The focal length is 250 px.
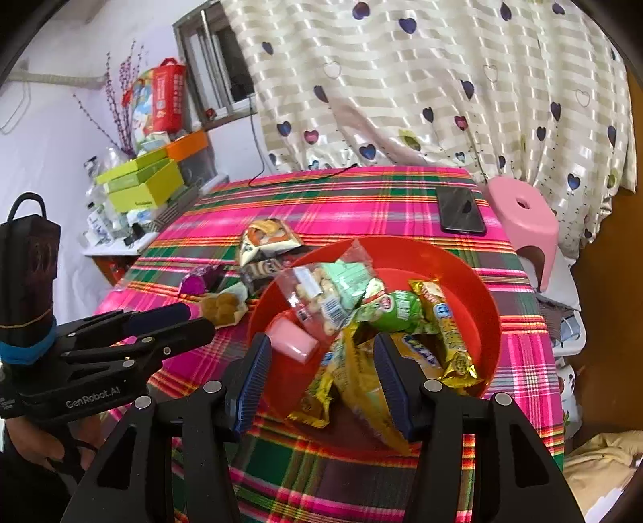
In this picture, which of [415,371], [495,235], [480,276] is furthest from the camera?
[495,235]

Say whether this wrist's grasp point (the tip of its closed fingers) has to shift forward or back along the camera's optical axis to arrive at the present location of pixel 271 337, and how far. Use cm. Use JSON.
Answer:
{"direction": "forward", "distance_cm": 8.0}

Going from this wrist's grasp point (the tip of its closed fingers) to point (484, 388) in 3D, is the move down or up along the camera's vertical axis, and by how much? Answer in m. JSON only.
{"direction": "down", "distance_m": 0.042}

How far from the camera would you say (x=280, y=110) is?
1.905 feet

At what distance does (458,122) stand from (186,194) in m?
0.873

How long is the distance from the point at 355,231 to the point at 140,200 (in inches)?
25.80

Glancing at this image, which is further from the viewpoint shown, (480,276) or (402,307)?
(480,276)

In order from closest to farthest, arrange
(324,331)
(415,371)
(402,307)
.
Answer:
(415,371), (402,307), (324,331)

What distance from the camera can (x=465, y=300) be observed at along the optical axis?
224mm

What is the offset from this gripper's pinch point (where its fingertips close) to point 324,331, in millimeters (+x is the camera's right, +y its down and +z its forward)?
(3, 17, 96)

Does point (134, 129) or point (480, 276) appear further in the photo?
point (134, 129)

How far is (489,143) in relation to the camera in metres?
0.523

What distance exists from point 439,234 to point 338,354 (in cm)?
26.2

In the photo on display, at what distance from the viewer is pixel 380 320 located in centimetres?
17.7

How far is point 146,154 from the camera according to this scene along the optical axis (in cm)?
56.3

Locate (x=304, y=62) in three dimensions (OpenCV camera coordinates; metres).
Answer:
(-0.048, -0.607, 0.519)

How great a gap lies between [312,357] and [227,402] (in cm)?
16.2

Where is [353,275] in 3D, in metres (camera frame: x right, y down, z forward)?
(0.030, 0.002, 0.223)

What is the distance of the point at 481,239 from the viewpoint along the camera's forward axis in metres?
0.312

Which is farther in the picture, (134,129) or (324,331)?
(134,129)

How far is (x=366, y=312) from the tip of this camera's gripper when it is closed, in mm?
68

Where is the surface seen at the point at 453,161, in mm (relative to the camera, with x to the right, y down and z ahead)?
(376, -317, 574)

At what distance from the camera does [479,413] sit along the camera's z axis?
2.39 inches

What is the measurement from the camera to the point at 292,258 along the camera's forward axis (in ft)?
1.188

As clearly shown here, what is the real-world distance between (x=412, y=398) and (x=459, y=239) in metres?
0.320

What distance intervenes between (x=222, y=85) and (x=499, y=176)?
1.035m

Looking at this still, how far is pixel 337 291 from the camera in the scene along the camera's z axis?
0.222 m
